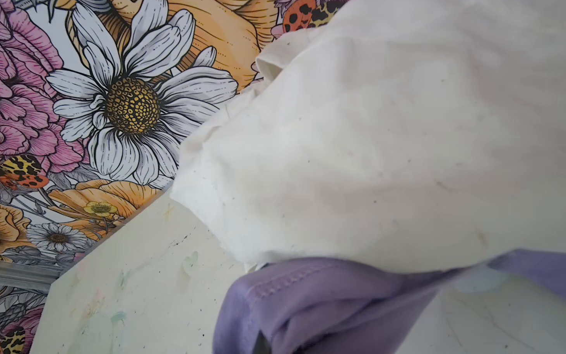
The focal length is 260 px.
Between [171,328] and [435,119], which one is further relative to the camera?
[171,328]

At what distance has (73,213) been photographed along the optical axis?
0.569 m

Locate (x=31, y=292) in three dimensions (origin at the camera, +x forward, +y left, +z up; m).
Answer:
(0.688, 0.698, -0.298)

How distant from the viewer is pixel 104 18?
0.327m

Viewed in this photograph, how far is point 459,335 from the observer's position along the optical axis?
17.4cm

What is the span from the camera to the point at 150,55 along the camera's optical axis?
1.205 feet

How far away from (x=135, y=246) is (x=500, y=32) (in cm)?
56.9

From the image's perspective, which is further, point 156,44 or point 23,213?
point 23,213

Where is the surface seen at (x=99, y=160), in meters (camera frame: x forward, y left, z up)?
(0.479, 0.343, 0.027)

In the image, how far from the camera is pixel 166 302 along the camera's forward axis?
14.58 inches

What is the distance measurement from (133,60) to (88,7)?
0.067 meters

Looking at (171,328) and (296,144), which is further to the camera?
(171,328)

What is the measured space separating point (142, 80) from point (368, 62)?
355 mm

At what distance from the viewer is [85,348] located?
45.1 cm

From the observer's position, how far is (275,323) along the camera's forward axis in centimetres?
8.3

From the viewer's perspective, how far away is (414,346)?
18.5 cm

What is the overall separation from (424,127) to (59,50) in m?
0.438

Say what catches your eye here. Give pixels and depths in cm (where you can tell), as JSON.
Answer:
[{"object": "white cloth", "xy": [395, 147], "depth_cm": 12.9}, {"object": "purple fabric", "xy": [316, 308]}]
